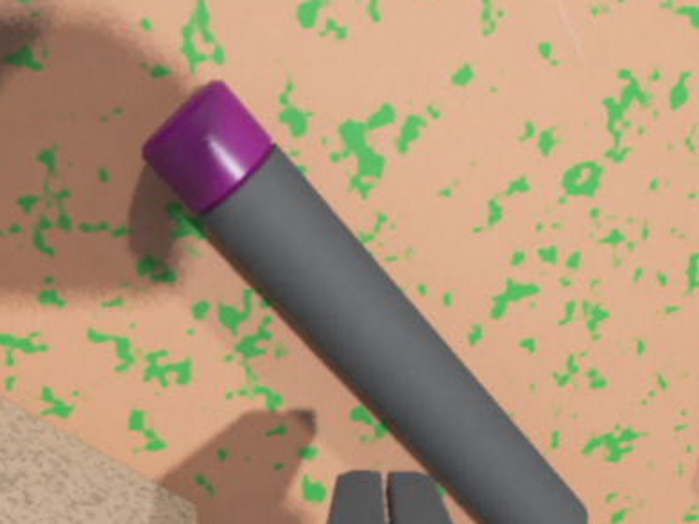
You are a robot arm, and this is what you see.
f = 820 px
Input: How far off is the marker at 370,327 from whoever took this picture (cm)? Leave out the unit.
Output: 12
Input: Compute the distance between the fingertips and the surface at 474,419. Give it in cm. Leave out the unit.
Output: 3
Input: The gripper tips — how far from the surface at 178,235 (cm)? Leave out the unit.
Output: 5
